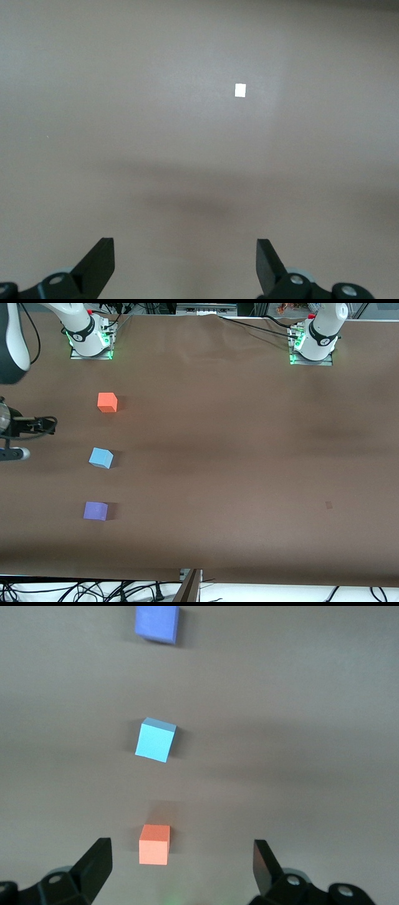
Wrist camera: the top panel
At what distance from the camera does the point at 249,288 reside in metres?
0.630

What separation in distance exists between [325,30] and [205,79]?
0.936ft

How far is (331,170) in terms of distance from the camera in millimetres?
579

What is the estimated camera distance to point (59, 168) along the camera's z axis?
0.588m

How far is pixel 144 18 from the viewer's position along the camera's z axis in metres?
0.533

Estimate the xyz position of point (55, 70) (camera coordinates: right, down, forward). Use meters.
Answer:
(-0.338, -0.188, 0.553)

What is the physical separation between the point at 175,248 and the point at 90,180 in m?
0.272

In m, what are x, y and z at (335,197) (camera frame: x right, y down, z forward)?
(0.328, 0.112, 0.589)

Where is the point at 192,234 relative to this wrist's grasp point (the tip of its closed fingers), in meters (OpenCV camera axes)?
(-0.013, 0.144, 0.445)

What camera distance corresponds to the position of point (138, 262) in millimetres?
623

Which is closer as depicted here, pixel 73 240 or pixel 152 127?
pixel 152 127

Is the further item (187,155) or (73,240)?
(73,240)

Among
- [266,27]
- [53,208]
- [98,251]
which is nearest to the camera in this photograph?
[98,251]

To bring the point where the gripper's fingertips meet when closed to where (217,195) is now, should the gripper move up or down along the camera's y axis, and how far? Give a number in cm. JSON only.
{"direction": "down", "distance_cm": 4.3}

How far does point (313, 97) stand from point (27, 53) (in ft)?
2.179

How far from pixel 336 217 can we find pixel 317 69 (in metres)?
0.361

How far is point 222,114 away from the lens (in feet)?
1.847

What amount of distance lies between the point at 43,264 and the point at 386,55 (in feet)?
3.218

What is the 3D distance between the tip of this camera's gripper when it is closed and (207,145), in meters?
0.418

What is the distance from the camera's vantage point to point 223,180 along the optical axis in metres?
0.587

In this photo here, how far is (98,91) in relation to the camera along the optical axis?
55.9 cm

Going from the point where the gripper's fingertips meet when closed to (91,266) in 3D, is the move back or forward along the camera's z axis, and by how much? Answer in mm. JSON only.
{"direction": "back", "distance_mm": 45}

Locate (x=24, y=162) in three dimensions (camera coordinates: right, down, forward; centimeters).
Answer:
(-43.4, 2.5, 58.7)

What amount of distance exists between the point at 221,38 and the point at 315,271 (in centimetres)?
62.3

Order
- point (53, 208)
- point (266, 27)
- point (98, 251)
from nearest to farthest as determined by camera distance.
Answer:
point (98, 251)
point (266, 27)
point (53, 208)

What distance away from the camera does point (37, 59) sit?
550 mm

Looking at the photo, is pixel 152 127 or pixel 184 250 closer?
pixel 152 127
